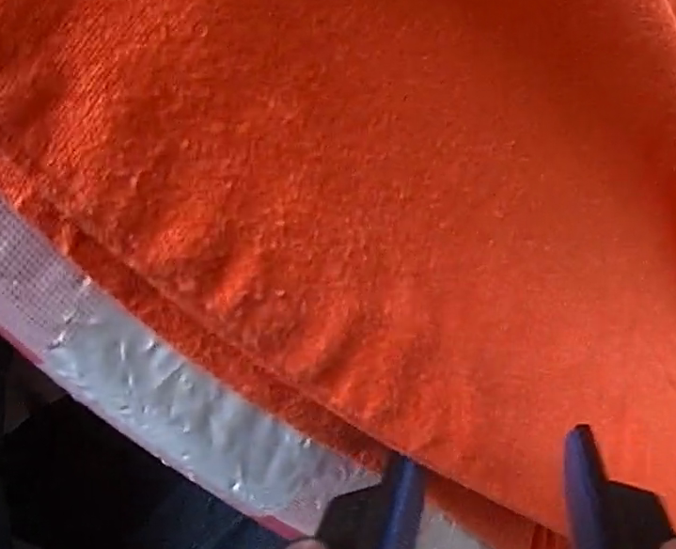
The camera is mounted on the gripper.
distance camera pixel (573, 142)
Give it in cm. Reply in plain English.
The range from the camera to pixel (573, 142) is 12 cm.
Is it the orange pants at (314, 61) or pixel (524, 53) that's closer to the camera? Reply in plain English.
Between the orange pants at (314, 61) and pixel (524, 53), the lens is nearest to the orange pants at (314, 61).
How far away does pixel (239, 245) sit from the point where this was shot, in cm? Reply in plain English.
Seen from the camera, pixel (239, 245) lies at a depth of 8 cm.
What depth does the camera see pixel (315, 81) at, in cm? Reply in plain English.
Pixel (315, 81) sits 8 cm from the camera.
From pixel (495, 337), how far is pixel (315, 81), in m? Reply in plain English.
The distance separating pixel (495, 337) and pixel (315, 81) is roughly 0.07 m.
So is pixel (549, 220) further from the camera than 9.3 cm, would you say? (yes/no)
Yes
